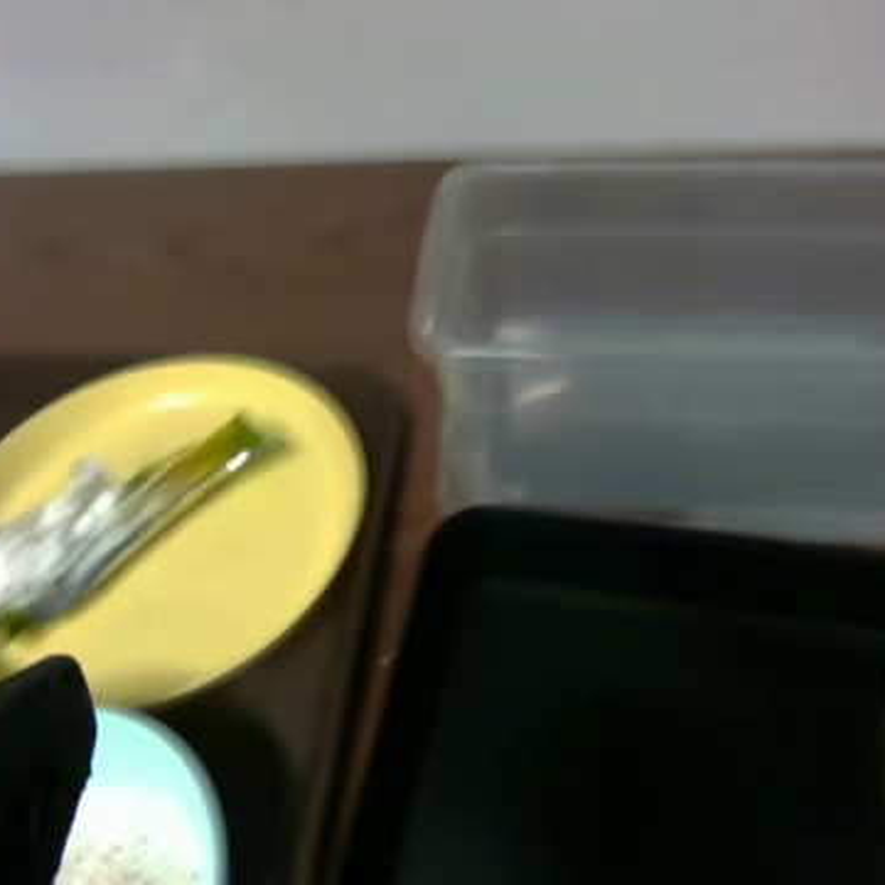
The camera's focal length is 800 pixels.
Which direction, right or left, would you tug the black tray seen at x=633, y=738 to get it farther from the middle of the image?
Right.

Does the right side of the frame lie nearer to the plate seen at x=205, y=601 than the left side does?
No.

